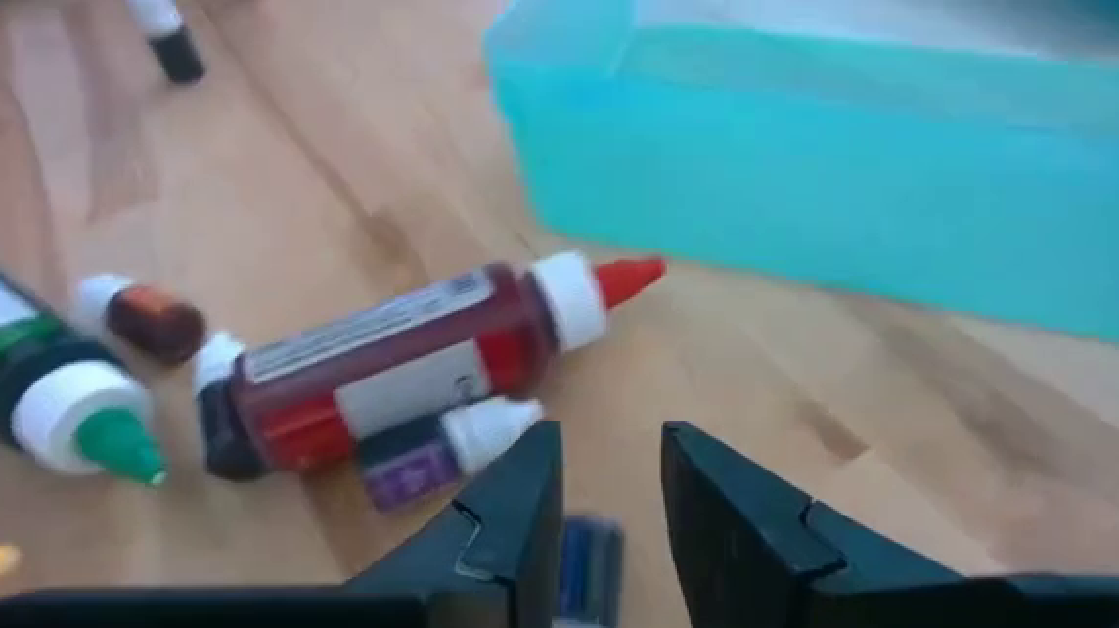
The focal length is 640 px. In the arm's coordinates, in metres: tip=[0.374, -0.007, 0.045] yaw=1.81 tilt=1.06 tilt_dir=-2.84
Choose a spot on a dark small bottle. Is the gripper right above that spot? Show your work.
Dark small bottle: pixel (126, 308)
Going straight down, the gripper lands at: (635, 579)
Gap right in the picture ≈ -0.150 m
Gap up in the picture ≈ 0.078 m
Picture right, in the arm's axes = (cos(yaw), sin(yaw)) = (cos(1.81), sin(1.81)) = (-0.237, 0.972)
Picture up, in the arm's axes = (-sin(yaw), cos(yaw)) = (-0.972, -0.237)
Move = gap right × picture right + gap up × picture up = -0.150 × (-0.237, 0.972) + 0.078 × (-0.972, -0.237) = (-0.040, -0.164) m
Target = tip + move = (0.374, -0.007) + (-0.040, -0.164) = (0.334, -0.171) m
Length of the move = √((-0.040)² + (-0.164)²) = 0.169 m
Lined up (within 0.02 m)? 0.169 ≥ 0.02, so no
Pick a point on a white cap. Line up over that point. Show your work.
White cap: pixel (564, 278)
Going straight down, the gripper lands at: (635, 579)
Gap right in the picture ≈ -0.013 m
Gap up in the picture ≈ 0.072 m
Picture right, in the arm's axes = (cos(yaw), sin(yaw)) = (cos(1.81), sin(1.81)) = (-0.237, 0.972)
Picture up, in the arm's axes = (-sin(yaw), cos(yaw)) = (-0.972, -0.237)
Move = gap right × picture right + gap up × picture up = -0.013 × (-0.237, 0.972) + 0.072 × (-0.972, -0.237) = (-0.067, -0.030) m
Target = tip + move = (0.374, -0.007) + (-0.067, -0.030) = (0.307, -0.037) m
Length of the move = √((-0.067)² + (-0.030)²) = 0.073 m
Lined up before moving (within 0.02 m)? 0.073 ≥ 0.02, so no
